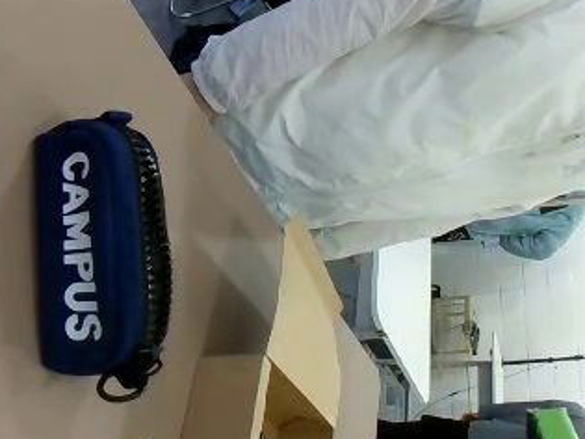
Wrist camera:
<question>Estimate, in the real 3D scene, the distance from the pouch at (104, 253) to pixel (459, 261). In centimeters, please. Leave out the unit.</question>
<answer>455.3</answer>
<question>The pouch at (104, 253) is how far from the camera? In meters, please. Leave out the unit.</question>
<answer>0.501</answer>
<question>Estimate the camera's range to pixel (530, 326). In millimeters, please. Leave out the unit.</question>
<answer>4429</answer>
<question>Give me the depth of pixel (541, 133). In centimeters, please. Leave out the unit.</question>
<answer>88.6</answer>
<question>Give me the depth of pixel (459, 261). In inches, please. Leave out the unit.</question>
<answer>190.4</answer>
